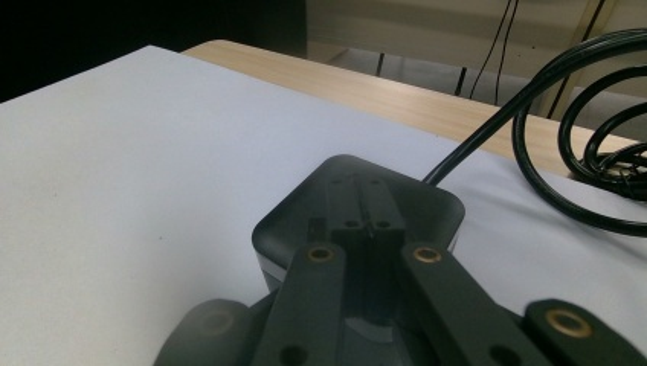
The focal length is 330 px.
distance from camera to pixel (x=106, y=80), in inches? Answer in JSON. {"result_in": 14.3}
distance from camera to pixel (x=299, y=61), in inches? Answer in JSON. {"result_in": 16.2}
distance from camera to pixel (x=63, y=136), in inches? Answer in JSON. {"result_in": 11.1}
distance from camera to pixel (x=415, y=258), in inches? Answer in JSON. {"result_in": 2.6}
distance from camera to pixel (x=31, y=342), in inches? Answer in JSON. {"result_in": 5.9}
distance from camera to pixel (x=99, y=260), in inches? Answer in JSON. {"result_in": 7.1}
